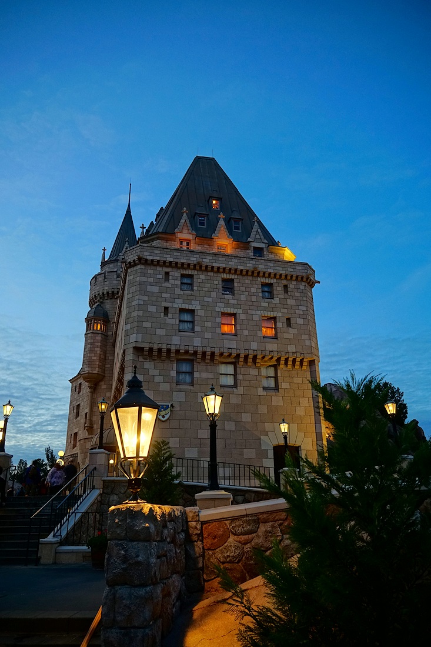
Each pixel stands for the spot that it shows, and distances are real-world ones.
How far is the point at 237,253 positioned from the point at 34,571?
21.9 metres

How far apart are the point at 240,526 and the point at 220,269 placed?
20.4m

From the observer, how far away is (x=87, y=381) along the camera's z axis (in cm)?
3800

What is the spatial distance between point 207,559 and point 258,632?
10.1 feet

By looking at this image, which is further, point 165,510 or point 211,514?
point 211,514

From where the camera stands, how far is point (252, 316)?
26.2 metres

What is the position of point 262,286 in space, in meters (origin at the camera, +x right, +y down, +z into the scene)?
(2.89, -2.30, 27.55)

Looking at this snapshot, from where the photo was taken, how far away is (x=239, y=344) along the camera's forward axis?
82.3 ft

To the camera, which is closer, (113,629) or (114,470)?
(113,629)

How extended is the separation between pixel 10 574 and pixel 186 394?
13490 millimetres

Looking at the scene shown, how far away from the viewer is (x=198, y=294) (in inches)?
1017

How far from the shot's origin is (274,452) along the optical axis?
24266 millimetres

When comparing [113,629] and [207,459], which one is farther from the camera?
[207,459]

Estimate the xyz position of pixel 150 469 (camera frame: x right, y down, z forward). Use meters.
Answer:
(-1.89, 4.25, 13.08)

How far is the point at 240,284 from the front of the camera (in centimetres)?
2686

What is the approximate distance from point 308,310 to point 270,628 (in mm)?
24188

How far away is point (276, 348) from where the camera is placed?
83.8ft

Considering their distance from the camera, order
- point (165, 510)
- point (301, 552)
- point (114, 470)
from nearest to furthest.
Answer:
point (301, 552), point (165, 510), point (114, 470)

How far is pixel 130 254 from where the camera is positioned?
26156 millimetres

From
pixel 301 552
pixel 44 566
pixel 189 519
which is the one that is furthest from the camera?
pixel 44 566

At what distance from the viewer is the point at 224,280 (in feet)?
88.7

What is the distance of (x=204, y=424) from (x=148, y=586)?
18726mm

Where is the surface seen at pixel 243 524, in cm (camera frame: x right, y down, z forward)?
(46, 331, 739)
